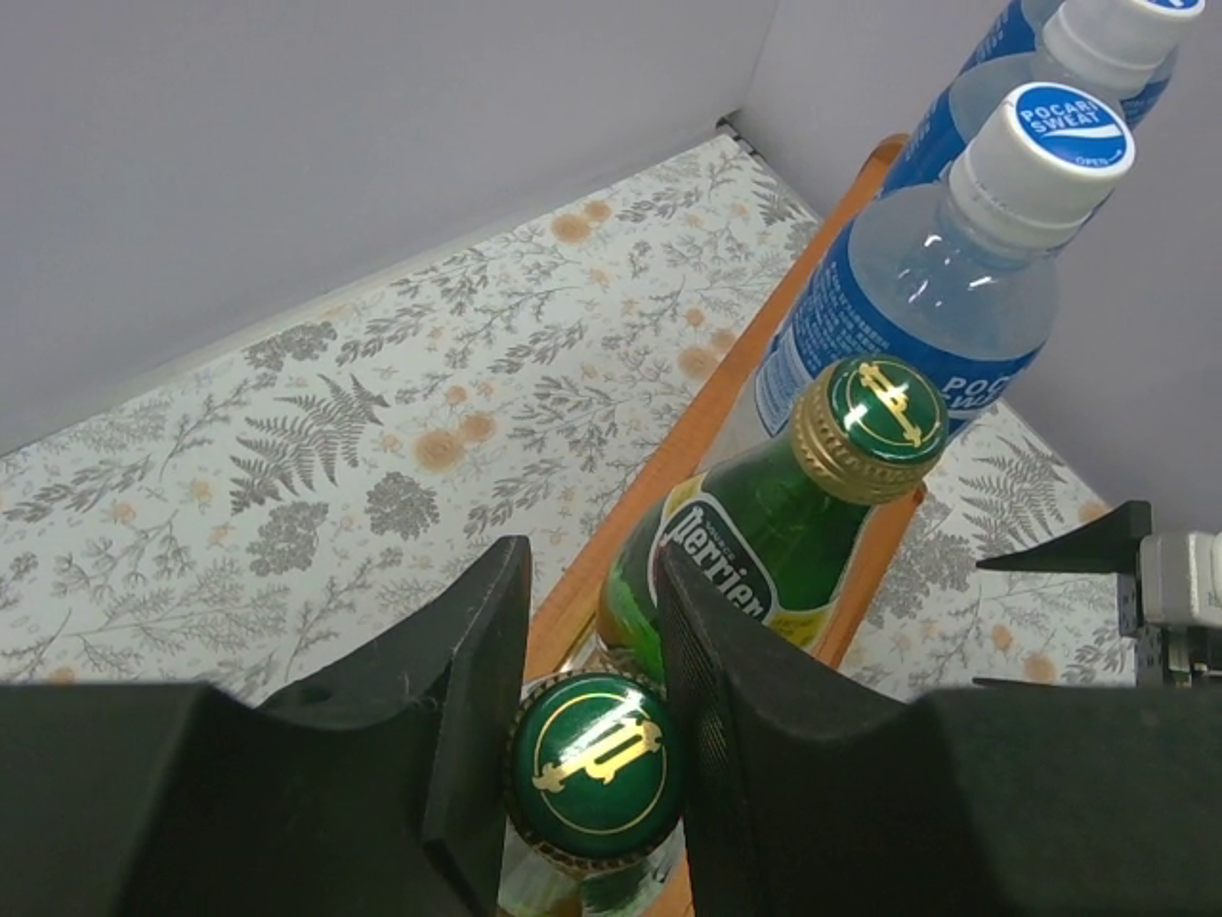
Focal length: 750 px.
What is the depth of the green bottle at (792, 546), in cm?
18.8
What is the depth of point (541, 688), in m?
0.109
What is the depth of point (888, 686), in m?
0.608
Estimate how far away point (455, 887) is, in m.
0.075
